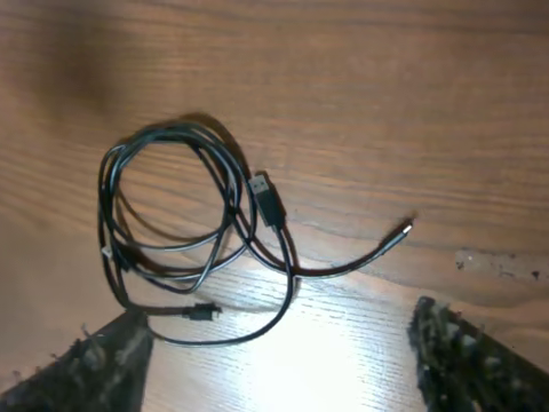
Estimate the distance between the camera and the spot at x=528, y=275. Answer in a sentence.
From where the picture was taken, the spot at x=528, y=275 is about 0.24 m away.
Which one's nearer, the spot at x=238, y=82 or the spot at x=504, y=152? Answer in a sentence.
Of the spot at x=238, y=82 and the spot at x=504, y=152, the shallower in depth is the spot at x=504, y=152.
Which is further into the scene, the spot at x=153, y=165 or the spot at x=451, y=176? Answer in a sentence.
Checking the spot at x=153, y=165 against the spot at x=451, y=176, the farther from the camera turns out to be the spot at x=153, y=165.
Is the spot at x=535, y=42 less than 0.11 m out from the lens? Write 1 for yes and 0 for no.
0
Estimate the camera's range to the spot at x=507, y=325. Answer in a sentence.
The depth of the spot at x=507, y=325 is 0.25 m.
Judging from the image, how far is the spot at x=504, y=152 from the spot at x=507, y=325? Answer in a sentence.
The straight-line distance between the spot at x=504, y=152 and the spot at x=507, y=325 is 0.12 m.
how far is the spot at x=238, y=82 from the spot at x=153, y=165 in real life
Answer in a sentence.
The real-world distance between the spot at x=153, y=165 and the spot at x=238, y=82 is approximately 0.10 m.
